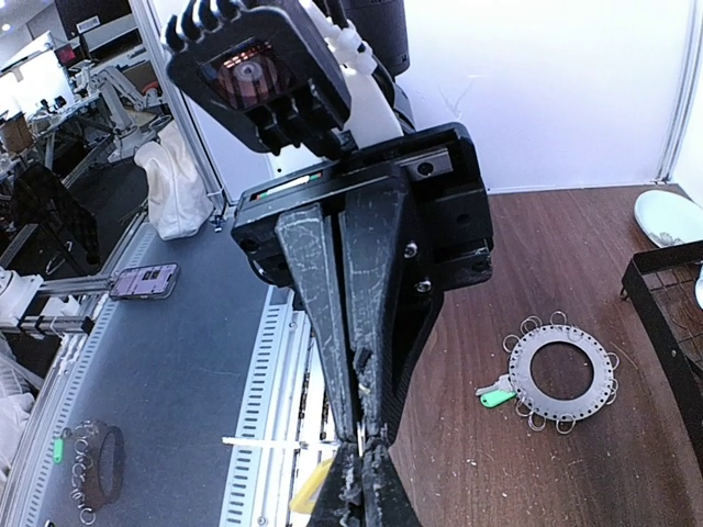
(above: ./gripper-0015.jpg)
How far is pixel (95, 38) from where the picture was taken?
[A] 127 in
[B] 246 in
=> [A] 127 in
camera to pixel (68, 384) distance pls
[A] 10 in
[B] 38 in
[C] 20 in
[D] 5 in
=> [C] 20 in
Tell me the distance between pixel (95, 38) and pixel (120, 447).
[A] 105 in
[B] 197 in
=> [B] 197 in
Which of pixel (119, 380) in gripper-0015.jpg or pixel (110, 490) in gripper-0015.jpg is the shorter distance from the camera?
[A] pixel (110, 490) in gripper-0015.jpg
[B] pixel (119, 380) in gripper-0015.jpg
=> [A] pixel (110, 490) in gripper-0015.jpg
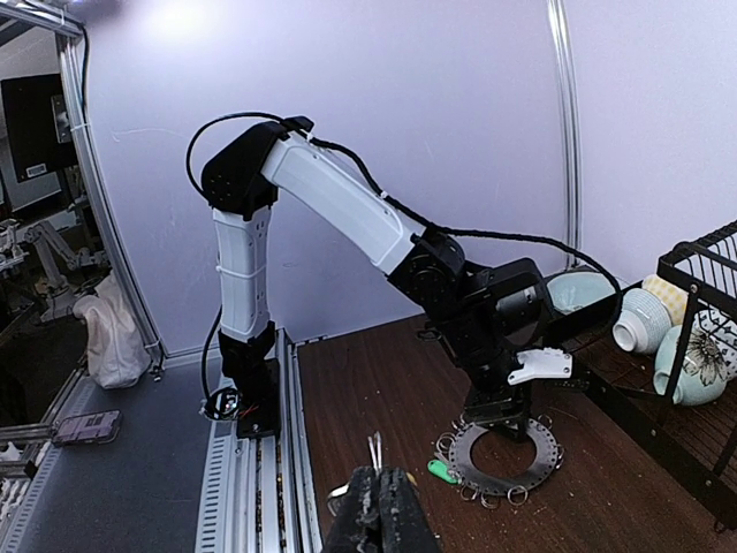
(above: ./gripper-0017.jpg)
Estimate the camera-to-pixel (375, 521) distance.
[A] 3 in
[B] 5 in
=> [A] 3 in
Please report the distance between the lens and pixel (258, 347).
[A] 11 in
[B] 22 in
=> [B] 22 in
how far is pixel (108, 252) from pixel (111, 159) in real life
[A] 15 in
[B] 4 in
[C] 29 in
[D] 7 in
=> [D] 7 in
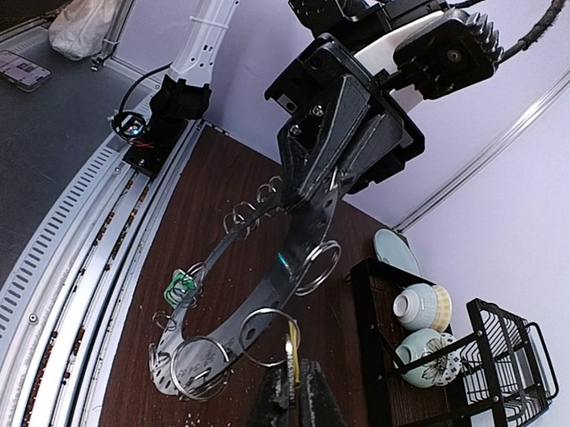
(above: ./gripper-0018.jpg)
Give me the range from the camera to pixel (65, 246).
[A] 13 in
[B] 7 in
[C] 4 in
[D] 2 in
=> [A] 13 in
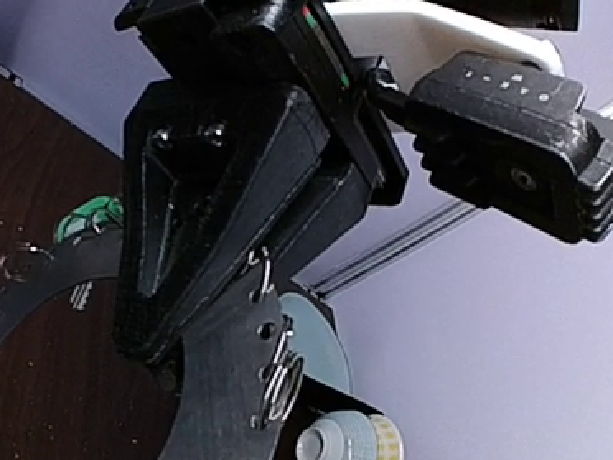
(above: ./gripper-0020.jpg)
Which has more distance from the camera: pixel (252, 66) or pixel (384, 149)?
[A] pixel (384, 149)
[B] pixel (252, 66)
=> [A] pixel (384, 149)
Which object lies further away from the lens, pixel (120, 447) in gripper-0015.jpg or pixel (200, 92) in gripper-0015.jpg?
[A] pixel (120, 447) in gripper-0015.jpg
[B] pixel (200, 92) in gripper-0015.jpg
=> [A] pixel (120, 447) in gripper-0015.jpg
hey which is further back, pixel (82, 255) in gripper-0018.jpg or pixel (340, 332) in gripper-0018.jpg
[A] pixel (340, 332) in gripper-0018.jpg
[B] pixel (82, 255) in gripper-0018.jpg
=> [A] pixel (340, 332) in gripper-0018.jpg
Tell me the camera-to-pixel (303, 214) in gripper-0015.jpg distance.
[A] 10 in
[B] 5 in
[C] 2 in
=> [B] 5 in
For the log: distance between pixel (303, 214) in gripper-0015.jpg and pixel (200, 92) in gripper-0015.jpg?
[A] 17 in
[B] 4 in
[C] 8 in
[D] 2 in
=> [D] 2 in
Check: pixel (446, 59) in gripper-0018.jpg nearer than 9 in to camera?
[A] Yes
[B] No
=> [A] Yes
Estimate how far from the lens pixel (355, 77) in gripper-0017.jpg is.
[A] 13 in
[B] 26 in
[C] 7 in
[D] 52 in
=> [B] 26 in
